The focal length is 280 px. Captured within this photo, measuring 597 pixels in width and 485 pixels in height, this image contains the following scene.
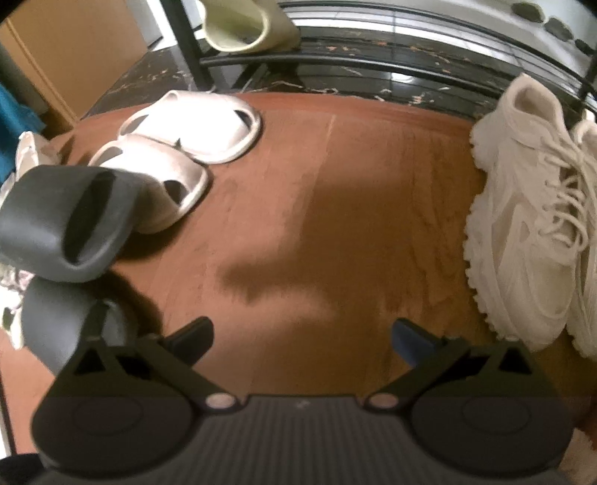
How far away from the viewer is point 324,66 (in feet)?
1.120

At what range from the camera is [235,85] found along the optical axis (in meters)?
0.348

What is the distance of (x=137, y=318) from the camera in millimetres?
212

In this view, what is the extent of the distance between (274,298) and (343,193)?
0.366ft

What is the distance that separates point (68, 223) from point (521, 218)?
1.090 feet

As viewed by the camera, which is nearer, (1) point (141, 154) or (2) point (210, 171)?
(1) point (141, 154)

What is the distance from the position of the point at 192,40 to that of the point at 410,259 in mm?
374

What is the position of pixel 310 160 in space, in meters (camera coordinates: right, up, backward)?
(0.009, 0.093, -0.266)

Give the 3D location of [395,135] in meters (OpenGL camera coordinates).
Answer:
(0.102, 0.127, -0.268)

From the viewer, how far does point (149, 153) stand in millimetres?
232

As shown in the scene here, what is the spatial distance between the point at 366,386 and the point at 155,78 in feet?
2.034

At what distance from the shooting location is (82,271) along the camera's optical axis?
0.520 ft

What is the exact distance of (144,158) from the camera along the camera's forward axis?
0.228 metres

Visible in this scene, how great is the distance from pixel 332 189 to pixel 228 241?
4.14 inches

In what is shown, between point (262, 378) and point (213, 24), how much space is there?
1.298ft

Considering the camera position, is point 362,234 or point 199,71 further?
point 199,71

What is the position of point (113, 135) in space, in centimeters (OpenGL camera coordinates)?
(-31.6, 20.0, -35.7)

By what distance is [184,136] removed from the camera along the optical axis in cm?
25.7

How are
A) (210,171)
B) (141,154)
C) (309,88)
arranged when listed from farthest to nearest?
(309,88) > (210,171) > (141,154)

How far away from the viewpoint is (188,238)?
0.810 feet

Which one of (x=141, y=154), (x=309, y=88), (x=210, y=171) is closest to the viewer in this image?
(x=141, y=154)

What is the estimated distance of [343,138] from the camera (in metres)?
0.274

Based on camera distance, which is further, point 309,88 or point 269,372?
point 309,88
